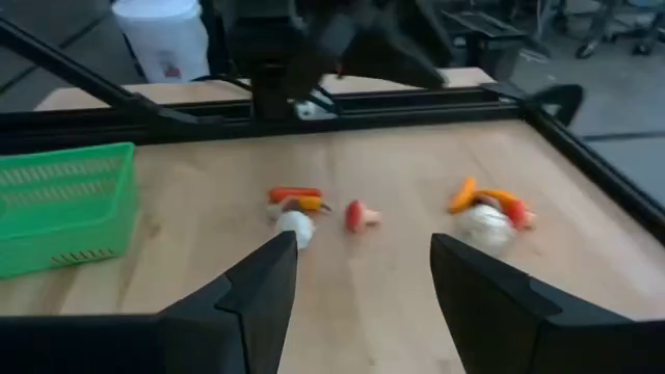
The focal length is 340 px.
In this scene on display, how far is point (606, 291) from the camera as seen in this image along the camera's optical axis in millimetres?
280

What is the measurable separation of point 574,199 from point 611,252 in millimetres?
72

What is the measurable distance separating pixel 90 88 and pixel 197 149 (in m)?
0.128

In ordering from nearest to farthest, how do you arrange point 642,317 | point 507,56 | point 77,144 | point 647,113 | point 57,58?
point 642,317 < point 57,58 < point 77,144 < point 507,56 < point 647,113

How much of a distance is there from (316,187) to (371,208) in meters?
0.067

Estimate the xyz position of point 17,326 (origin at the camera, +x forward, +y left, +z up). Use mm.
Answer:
(34, 32, -14)

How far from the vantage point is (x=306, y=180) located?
383 millimetres

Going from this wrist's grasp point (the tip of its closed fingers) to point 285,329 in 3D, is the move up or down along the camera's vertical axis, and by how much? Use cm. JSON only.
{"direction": "down", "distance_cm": 2.1}

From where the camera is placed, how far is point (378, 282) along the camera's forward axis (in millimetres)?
285

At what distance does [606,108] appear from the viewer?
7.481ft

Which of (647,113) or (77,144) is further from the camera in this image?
(647,113)

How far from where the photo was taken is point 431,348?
0.802 ft

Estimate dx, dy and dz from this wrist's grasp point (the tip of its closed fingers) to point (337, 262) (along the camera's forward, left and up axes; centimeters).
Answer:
(19.1, 0.9, -4.8)

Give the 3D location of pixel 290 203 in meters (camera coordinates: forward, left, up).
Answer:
(0.322, 0.043, -0.014)

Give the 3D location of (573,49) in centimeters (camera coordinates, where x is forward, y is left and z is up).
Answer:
(313.6, -224.0, 130.9)

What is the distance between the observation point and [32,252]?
0.270m

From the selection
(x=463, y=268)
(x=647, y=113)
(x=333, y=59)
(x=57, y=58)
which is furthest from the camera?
(x=647, y=113)

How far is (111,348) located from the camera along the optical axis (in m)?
0.035

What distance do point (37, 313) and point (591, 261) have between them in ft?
1.538

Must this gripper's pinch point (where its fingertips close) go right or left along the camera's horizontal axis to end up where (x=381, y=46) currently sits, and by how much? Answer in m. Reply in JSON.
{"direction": "right", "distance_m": 0.021}

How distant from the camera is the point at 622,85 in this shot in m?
2.548

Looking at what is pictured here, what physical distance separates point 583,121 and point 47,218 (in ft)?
8.728

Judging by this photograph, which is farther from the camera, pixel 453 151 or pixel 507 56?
pixel 507 56

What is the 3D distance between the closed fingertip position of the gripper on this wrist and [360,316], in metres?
0.174

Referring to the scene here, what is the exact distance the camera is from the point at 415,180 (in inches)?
15.16

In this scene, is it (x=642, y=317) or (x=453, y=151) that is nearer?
(x=642, y=317)

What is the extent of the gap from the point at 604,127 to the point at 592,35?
1491 mm
